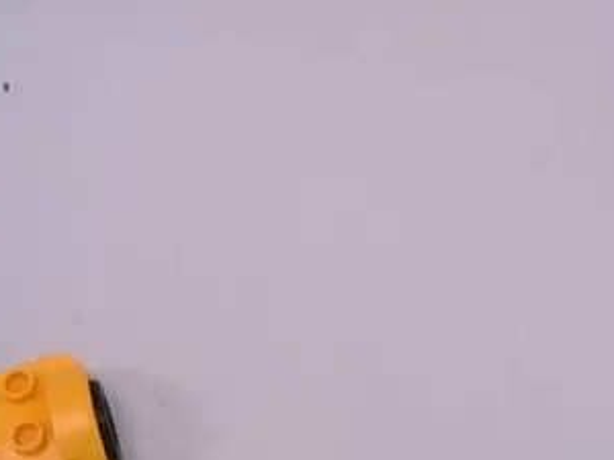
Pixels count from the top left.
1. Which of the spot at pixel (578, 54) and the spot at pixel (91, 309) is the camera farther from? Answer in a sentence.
Out of the spot at pixel (578, 54) and the spot at pixel (91, 309), the one further from the camera is the spot at pixel (578, 54).
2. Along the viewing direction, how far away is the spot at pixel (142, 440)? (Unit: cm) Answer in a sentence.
Measured from the camera, the spot at pixel (142, 440) is 25.2 cm away.
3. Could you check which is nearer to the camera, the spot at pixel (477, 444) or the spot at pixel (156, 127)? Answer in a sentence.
Between the spot at pixel (477, 444) and the spot at pixel (156, 127), the one closer to the camera is the spot at pixel (477, 444).
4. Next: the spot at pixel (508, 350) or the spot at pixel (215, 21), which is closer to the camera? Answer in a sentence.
Of the spot at pixel (508, 350) and the spot at pixel (215, 21), the one in front from the camera's view is the spot at pixel (508, 350).
